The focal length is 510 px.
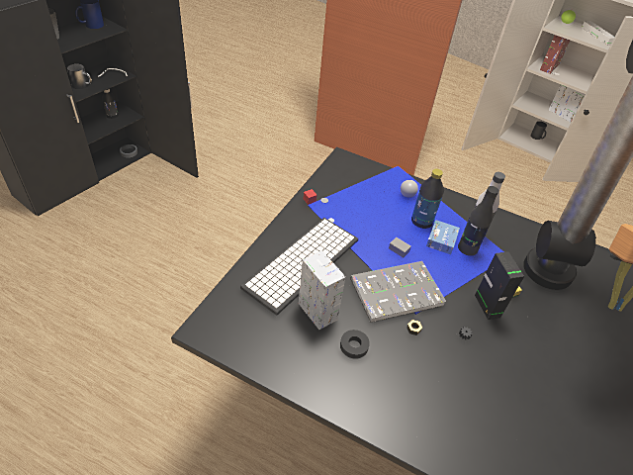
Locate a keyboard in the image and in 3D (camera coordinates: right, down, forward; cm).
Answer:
(286, 266), at (-8.2, 8.0, 140.6)

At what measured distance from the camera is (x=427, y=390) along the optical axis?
1204 mm

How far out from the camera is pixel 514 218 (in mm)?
1647

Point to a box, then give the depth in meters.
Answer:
(498, 285), 1.288 meters

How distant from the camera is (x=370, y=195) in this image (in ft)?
5.459

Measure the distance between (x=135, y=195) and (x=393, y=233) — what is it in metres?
1.605

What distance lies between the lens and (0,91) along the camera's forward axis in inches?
80.62

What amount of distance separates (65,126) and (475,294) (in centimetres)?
196.1

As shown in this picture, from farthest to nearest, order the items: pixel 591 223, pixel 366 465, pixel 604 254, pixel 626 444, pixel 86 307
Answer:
pixel 86 307 > pixel 366 465 > pixel 604 254 > pixel 591 223 > pixel 626 444

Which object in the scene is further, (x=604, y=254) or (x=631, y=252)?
(x=604, y=254)

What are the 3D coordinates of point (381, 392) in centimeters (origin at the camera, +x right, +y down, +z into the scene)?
(15.0, 35.8, 119.1)

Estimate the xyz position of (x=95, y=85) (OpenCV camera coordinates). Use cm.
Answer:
(-105.5, -72.4, 245.6)

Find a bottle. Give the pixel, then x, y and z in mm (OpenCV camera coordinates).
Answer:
(478, 224), at (447, -37, 1423)

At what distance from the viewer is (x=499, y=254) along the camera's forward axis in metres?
1.285

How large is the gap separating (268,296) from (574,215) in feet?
2.662

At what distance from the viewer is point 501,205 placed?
2816mm

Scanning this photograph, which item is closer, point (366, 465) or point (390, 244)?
point (390, 244)

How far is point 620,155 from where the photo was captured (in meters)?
1.187

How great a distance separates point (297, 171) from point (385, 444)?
6.443 ft

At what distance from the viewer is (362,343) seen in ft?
4.120
